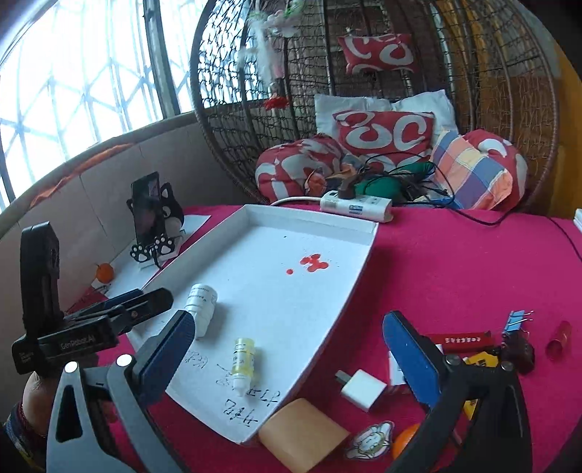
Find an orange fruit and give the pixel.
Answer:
(402, 439)

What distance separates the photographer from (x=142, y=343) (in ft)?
0.739

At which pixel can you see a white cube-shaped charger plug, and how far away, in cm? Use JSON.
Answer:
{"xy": [362, 388], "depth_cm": 14.2}

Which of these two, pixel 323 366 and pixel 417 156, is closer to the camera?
pixel 323 366

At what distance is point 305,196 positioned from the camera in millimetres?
501

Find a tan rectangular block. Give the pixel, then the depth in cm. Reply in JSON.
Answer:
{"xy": [304, 437], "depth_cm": 10.5}

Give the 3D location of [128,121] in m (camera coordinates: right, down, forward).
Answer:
(-0.603, -0.439, 0.597)

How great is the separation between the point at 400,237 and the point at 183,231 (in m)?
0.439

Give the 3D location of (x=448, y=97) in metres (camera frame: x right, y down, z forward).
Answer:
(0.617, -0.555, 0.592)

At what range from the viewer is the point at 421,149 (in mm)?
643

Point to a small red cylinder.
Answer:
(558,339)

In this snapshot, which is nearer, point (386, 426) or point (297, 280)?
point (386, 426)

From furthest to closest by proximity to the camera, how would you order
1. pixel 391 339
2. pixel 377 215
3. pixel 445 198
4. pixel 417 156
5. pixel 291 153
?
1. pixel 417 156
2. pixel 291 153
3. pixel 445 198
4. pixel 377 215
5. pixel 391 339

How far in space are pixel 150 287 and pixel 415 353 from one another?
0.333 metres

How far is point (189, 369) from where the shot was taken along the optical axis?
0.660 feet

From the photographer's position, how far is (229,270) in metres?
0.337

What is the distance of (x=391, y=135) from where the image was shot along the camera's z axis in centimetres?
68.4

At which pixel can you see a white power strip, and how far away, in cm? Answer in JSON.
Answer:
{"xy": [355, 207], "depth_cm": 37.6}

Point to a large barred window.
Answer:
(72,72)

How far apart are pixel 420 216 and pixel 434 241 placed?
77 millimetres

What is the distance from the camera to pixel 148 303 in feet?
0.449

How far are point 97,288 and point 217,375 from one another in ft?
1.286

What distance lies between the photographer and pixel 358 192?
20.02 inches
